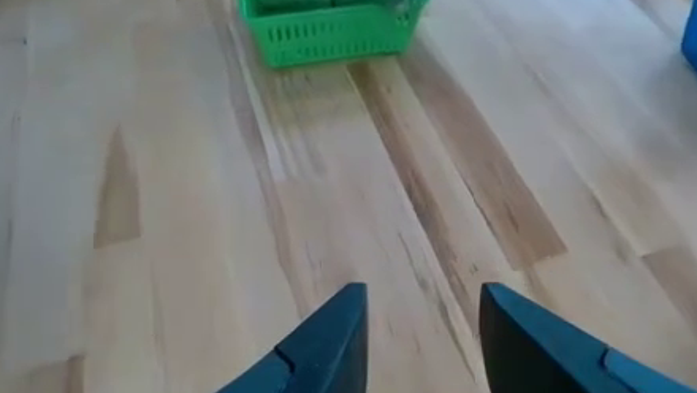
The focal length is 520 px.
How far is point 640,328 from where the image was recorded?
304 millimetres

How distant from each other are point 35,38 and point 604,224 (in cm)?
50.8

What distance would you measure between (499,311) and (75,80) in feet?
1.508

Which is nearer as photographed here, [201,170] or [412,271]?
[412,271]

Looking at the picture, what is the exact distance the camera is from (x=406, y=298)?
12.63 inches

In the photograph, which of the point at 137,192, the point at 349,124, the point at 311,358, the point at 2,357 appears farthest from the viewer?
the point at 349,124

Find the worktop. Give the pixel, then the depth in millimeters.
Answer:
(151, 246), 348 millimeters

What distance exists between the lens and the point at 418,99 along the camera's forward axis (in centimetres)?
43.1

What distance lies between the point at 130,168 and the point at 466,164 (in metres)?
0.250

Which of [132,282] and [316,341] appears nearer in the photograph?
[316,341]

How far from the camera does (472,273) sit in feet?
1.085

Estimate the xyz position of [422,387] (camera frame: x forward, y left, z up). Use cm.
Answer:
(28.7, -4.2, -10.9)

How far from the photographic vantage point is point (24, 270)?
33.9cm

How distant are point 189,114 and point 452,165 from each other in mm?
213

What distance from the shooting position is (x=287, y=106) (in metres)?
0.427

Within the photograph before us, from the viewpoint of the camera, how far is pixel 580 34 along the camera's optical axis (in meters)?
0.484

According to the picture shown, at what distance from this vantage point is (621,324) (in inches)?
12.06

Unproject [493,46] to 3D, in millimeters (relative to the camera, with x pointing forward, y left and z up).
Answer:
(473, -135, 139)
